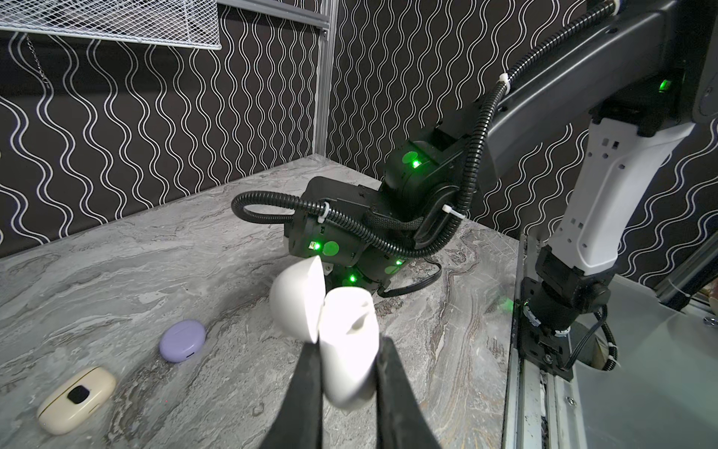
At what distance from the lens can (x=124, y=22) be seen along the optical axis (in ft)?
1.122

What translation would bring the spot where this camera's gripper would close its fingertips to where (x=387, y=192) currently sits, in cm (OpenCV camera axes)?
(3.7, -6.9, 16.5)

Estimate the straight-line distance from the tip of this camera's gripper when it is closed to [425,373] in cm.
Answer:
31.9

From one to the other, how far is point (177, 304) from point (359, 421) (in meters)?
0.301

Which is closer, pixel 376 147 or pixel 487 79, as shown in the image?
pixel 487 79

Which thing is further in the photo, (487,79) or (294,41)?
(294,41)

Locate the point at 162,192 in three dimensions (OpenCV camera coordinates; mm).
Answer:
(-449, -38, 592)

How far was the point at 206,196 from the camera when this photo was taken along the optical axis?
0.619 metres

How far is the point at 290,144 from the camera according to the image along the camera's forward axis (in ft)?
2.891

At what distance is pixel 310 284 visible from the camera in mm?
87

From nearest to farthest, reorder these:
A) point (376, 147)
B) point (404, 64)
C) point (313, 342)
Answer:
point (313, 342) → point (404, 64) → point (376, 147)

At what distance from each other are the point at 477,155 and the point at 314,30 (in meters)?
0.805

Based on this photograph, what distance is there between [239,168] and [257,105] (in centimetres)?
17.7

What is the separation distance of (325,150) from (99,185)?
66.5cm

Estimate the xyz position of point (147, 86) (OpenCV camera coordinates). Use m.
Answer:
(-0.412, -0.232, 0.503)

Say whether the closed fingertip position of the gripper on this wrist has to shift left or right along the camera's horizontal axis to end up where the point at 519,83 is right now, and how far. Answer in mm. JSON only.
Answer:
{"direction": "right", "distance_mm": 145}

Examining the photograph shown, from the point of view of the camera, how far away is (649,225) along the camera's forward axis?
1.801 ft

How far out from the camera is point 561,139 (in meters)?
0.577

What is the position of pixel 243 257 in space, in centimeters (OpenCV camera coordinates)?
(-20.6, 8.4, 47.2)

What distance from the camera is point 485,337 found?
41.1 centimetres

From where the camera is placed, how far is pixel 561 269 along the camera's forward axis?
36.8cm

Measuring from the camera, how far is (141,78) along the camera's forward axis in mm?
491

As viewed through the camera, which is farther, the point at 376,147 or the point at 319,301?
the point at 376,147

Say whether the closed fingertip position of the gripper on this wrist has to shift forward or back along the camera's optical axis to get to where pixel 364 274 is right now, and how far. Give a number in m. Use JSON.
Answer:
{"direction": "forward", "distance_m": 0.171}

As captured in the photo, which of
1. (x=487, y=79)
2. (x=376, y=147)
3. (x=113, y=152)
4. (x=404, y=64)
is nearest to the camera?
(x=113, y=152)

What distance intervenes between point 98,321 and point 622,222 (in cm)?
69.6

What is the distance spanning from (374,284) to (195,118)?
1.921 ft
